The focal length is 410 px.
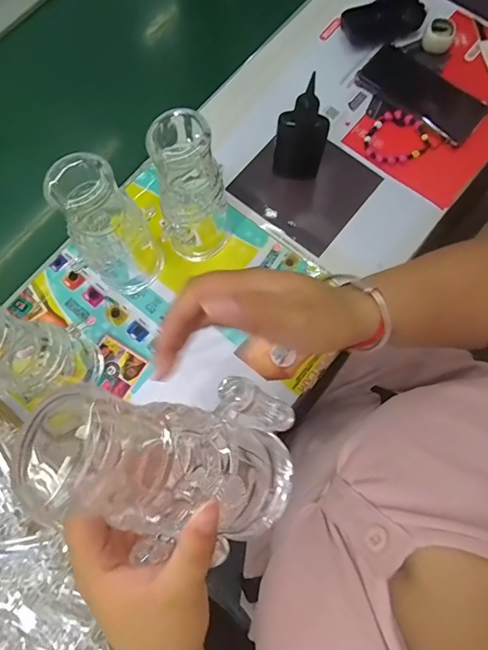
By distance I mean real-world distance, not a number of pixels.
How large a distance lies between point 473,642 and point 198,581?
137 mm

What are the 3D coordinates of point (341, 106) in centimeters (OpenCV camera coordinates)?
(12.8, -28.9, 54.0)

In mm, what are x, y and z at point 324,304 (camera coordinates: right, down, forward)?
(47, -12, 239)

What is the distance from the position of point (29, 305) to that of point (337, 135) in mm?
436

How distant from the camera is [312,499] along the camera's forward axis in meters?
0.33

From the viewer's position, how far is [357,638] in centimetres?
22.5

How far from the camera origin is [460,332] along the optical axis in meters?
0.34

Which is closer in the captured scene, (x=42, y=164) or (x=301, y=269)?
(x=301, y=269)

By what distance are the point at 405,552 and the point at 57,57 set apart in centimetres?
98.2

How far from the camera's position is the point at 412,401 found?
32.4cm

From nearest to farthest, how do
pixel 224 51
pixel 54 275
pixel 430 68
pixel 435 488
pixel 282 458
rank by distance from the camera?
pixel 435 488 → pixel 282 458 → pixel 54 275 → pixel 430 68 → pixel 224 51

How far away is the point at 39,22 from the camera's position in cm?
75.5

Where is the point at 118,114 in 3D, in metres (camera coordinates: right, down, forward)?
(-0.276, -0.462, 0.895)

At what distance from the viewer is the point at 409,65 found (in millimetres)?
547

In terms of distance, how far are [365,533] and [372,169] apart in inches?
16.74

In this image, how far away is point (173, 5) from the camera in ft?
2.51

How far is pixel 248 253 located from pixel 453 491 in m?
0.34

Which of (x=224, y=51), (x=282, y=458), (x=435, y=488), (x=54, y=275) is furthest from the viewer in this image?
(x=224, y=51)

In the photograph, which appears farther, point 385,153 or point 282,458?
point 385,153

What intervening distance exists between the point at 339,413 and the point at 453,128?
0.40m

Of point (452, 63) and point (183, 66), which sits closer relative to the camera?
point (452, 63)

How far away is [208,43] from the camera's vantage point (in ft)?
2.59

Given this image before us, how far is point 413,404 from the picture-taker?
318 millimetres
